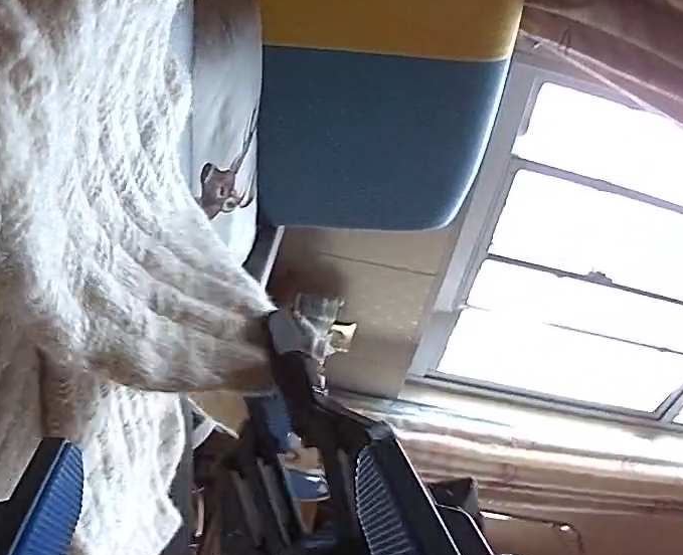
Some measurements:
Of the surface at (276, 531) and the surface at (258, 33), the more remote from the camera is the surface at (258, 33).
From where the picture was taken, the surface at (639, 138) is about 136 cm away.
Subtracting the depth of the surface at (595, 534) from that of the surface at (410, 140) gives -118 cm.
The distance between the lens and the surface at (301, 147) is 105 cm.
